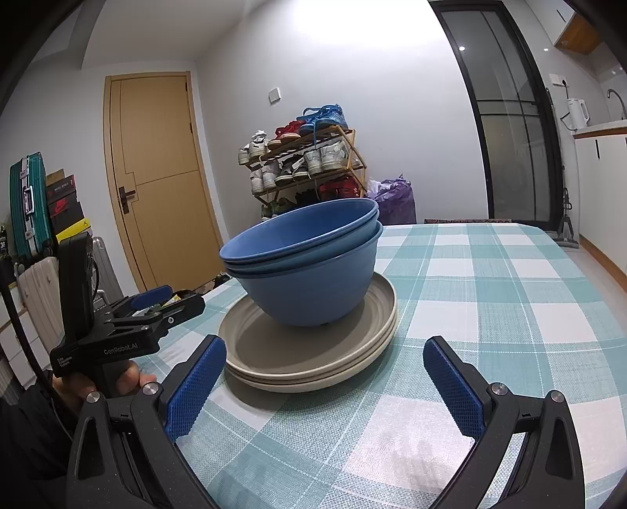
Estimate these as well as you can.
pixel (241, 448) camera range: 14.0 cm
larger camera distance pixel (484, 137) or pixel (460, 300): pixel (484, 137)
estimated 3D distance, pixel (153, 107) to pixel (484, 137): 272.3 cm
